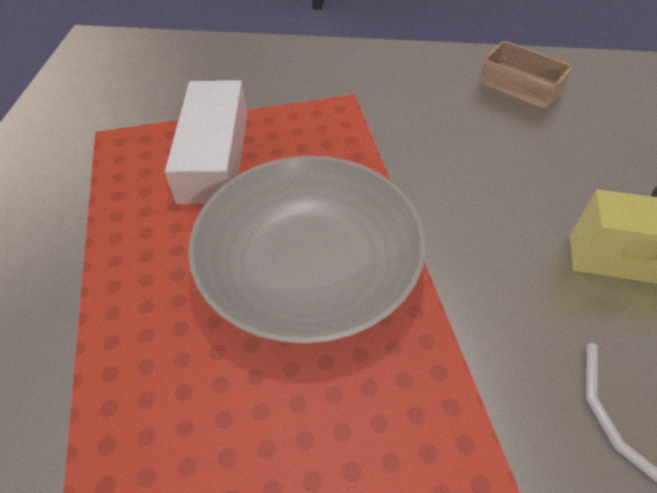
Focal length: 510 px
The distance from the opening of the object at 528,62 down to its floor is 0.020m.
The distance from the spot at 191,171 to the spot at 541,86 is 0.297m.
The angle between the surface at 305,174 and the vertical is 42°.
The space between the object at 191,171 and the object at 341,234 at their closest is 0.004m.
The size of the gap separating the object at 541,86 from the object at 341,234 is 0.178m.
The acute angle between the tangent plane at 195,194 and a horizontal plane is 90°.
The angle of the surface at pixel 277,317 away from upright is 61°.
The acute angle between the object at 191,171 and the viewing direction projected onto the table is 0°.
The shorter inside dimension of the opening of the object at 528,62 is 0.035m.
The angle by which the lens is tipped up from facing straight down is 38°.
